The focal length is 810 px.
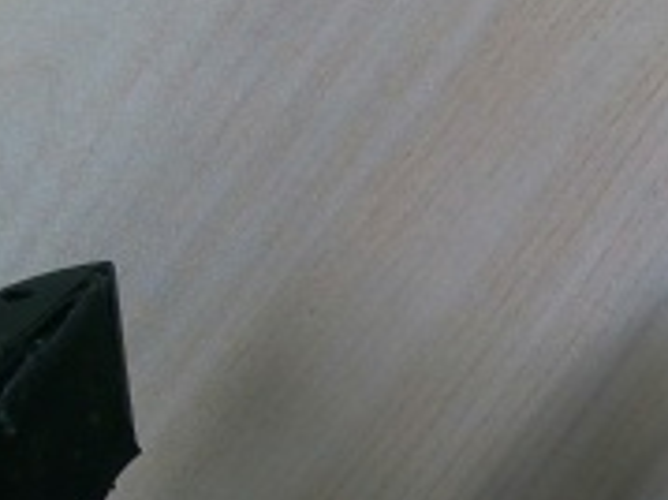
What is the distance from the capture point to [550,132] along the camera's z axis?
0.126 metres

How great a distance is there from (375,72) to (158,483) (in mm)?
70

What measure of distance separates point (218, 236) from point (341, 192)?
20mm

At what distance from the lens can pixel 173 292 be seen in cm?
12.7

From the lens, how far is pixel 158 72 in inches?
5.14

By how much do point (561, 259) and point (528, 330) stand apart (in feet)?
0.040

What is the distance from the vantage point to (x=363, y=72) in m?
0.129

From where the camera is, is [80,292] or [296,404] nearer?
[80,292]

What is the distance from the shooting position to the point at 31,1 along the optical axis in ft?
0.437

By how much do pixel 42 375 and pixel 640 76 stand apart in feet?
0.322

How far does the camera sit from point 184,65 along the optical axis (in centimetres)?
13.1

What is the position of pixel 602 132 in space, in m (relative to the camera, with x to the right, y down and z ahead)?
(0.043, -0.019, 0.125)

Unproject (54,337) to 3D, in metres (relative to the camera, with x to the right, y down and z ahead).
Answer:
(-0.025, 0.008, 0.078)

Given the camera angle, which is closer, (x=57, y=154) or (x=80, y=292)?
(x=80, y=292)

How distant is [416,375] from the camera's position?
0.123 m

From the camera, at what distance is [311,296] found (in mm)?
125

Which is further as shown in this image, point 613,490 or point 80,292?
point 613,490

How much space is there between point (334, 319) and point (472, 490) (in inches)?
1.31

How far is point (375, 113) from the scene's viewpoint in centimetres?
12.8

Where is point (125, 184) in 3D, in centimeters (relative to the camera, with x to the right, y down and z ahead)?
(-3.1, -1.0, 12.9)
